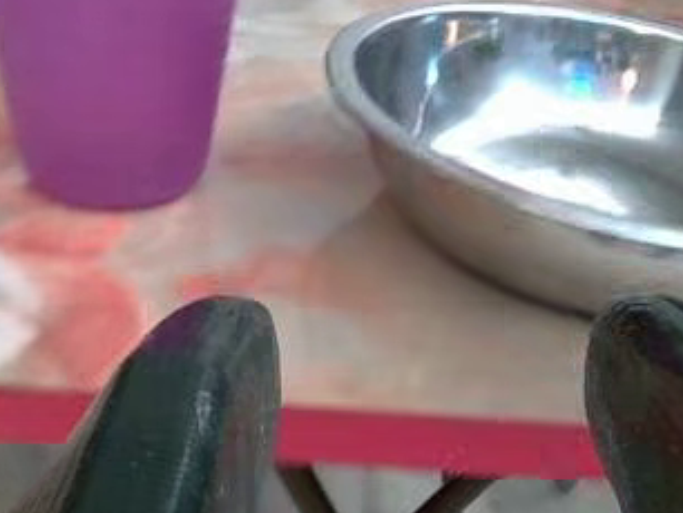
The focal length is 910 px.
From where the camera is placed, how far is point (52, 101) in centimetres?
24.5

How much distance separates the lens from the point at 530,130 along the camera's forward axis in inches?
12.28

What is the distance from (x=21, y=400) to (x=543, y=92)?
20.2 centimetres

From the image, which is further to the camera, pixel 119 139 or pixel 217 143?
pixel 217 143

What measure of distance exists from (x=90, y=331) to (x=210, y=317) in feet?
0.45

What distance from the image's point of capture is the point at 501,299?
0.791 ft

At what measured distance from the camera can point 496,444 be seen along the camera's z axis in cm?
20.5

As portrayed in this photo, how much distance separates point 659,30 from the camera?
305 mm

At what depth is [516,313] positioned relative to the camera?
0.24 m

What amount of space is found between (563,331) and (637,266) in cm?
3.3

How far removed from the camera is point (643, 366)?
8.7 centimetres

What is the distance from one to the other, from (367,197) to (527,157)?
59 millimetres

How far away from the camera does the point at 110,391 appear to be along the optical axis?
0.241 feet

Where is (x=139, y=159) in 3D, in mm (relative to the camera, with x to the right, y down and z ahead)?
(-57, -27, 259)

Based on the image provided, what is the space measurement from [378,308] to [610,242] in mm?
64

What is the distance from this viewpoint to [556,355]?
0.22 meters

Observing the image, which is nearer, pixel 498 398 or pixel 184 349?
pixel 184 349

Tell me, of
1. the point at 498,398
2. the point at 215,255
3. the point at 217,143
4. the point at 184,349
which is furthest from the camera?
the point at 217,143

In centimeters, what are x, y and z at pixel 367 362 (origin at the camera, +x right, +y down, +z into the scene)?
(0.6, 2.5, 21.5)

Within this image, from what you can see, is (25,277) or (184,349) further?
(25,277)

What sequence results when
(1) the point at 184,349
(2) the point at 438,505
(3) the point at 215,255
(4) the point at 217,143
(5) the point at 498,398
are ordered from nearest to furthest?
1. (1) the point at 184,349
2. (5) the point at 498,398
3. (3) the point at 215,255
4. (4) the point at 217,143
5. (2) the point at 438,505

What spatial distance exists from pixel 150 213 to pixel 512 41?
138 millimetres

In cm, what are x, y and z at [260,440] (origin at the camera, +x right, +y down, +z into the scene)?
(-0.8, 1.8, 9.0)
